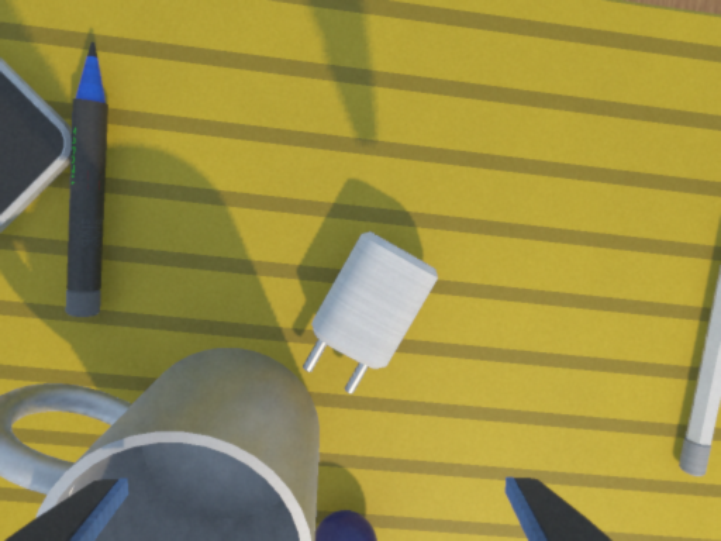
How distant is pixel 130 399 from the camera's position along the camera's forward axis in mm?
223

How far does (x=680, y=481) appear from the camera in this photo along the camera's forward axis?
0.791 ft

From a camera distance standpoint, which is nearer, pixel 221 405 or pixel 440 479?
pixel 221 405

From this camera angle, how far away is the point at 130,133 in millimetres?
209

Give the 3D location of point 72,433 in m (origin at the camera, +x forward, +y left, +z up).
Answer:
(0.223, 0.121, -0.068)

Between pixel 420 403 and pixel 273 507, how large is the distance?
7.6 centimetres

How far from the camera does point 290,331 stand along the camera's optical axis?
223 millimetres

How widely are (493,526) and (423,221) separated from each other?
0.462ft

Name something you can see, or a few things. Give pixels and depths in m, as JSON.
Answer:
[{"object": "marker", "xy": [86, 192], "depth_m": 0.199}, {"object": "mug", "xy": [182, 476], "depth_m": 0.224}, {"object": "plug", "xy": [371, 305], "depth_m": 0.196}]

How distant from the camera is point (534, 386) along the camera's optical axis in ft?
0.76

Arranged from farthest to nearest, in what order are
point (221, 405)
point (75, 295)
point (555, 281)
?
point (555, 281) > point (75, 295) > point (221, 405)

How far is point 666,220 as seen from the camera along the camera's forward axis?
225 mm

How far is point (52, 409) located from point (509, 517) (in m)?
0.19

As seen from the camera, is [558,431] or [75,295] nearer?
[75,295]

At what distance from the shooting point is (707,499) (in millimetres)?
243

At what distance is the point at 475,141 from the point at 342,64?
0.06m

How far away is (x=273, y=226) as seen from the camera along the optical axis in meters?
0.22

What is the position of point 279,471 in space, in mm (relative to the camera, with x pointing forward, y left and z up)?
(147, 23, -56)
